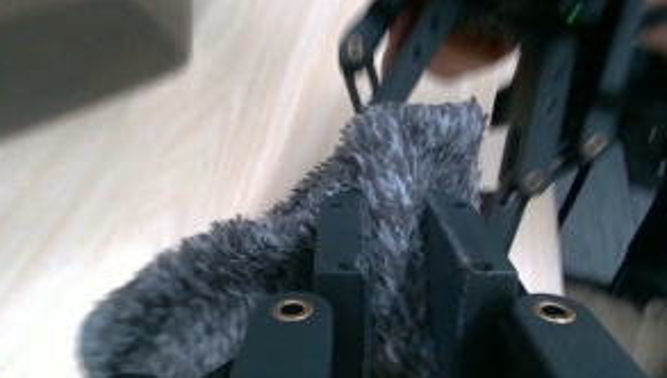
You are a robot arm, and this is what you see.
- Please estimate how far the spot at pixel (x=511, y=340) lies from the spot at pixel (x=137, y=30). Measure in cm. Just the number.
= 30.9
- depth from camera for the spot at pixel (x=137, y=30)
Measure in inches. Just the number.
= 12.3
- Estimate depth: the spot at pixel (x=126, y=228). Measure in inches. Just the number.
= 11.0
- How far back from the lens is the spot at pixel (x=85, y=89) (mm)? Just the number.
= 318
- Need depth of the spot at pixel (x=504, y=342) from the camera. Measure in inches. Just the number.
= 2.7
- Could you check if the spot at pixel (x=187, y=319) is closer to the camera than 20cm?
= Yes
